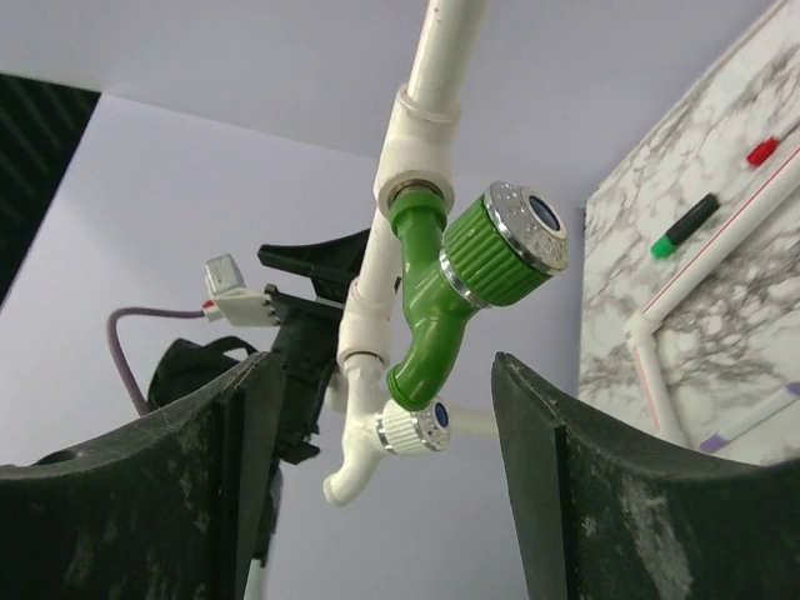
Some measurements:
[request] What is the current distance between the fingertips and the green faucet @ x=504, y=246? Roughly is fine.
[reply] 2in in a straight line.
